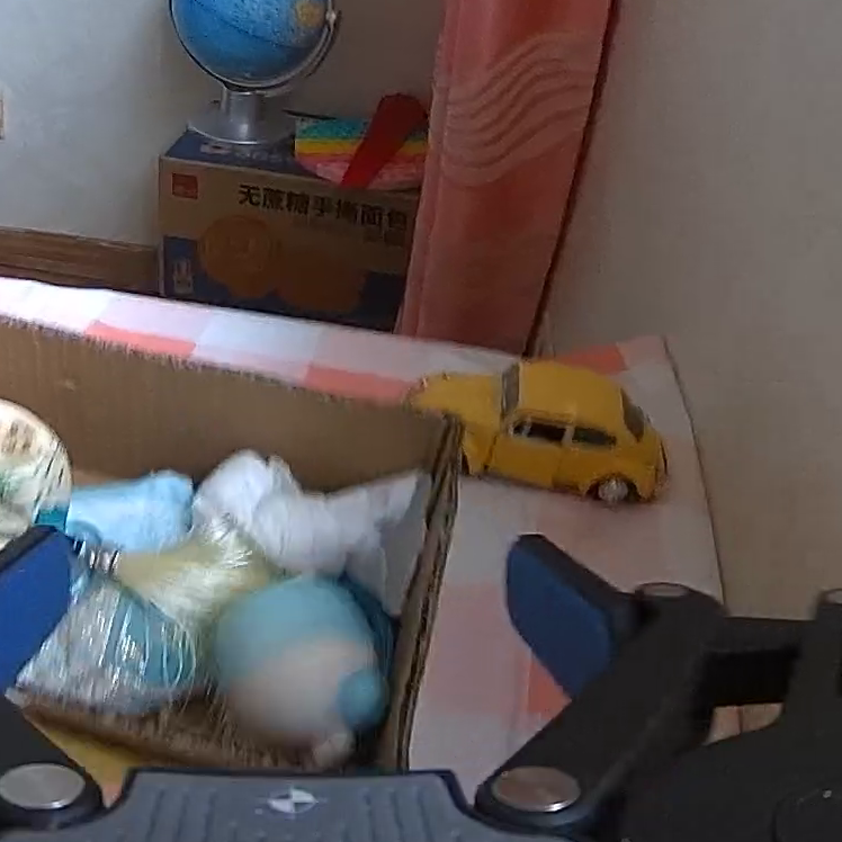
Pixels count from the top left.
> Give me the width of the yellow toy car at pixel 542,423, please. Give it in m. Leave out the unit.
0.052
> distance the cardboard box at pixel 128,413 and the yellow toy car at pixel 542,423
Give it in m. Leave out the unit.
0.166
